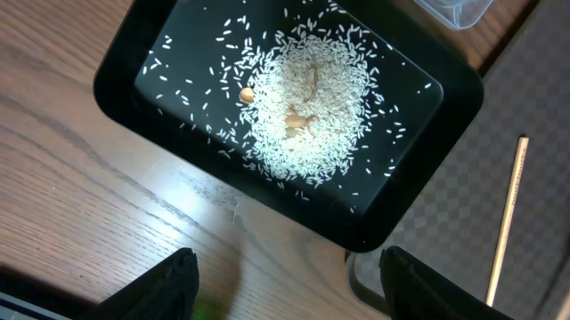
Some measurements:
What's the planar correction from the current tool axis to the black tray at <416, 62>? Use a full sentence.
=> To line the gripper up with the black tray at <416, 62> in its own frame, it should move 0.12 meters to the right and 0.04 meters up.
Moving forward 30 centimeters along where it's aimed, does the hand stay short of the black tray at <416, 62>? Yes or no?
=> No.
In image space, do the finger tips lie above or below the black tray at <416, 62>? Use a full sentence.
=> The finger tips appear below the black tray at <416, 62> in the frame.
